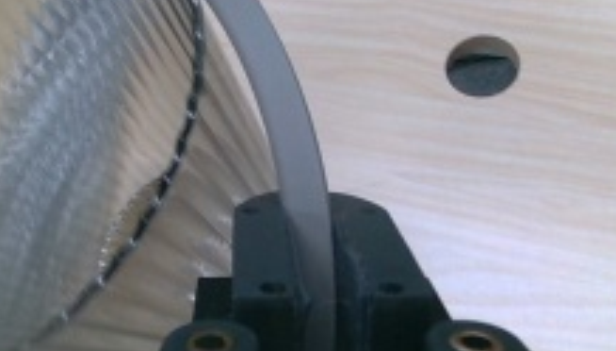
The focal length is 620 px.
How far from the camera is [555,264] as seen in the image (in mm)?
391

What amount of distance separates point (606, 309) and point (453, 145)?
138 mm

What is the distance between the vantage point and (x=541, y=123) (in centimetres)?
42.7

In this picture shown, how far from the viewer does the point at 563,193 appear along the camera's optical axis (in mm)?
406

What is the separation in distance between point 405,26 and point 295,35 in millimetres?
85

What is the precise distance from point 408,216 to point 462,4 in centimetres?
16.9

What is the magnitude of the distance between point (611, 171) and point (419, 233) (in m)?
0.124

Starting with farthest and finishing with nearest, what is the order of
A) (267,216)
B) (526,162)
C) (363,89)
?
(363,89) > (526,162) > (267,216)

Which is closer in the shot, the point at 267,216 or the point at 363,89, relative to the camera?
the point at 267,216

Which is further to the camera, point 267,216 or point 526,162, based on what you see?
point 526,162

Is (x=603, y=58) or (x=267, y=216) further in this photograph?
(x=603, y=58)

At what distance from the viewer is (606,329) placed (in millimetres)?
371

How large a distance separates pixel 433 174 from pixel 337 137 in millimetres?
74

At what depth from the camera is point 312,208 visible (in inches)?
3.84

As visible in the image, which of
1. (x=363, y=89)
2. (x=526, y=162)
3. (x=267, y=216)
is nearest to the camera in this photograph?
(x=267, y=216)

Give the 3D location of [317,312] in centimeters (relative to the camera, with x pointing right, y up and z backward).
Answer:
(0.1, -2.1, -9.4)

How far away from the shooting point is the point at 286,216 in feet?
0.322

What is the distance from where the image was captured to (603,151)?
412mm

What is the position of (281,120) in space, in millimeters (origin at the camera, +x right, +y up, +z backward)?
(-5, 9, -103)

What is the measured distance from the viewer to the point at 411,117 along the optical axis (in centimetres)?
44.8

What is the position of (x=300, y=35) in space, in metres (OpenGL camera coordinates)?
(-0.007, 0.110, -0.494)

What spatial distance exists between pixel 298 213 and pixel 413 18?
1.339 feet

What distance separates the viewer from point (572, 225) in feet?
1.305
